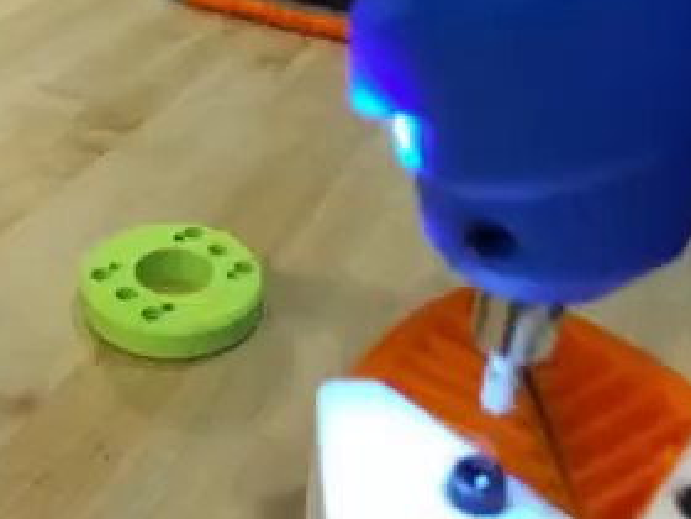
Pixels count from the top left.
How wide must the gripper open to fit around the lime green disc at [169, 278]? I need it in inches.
3.3
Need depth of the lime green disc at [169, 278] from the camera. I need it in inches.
17.7
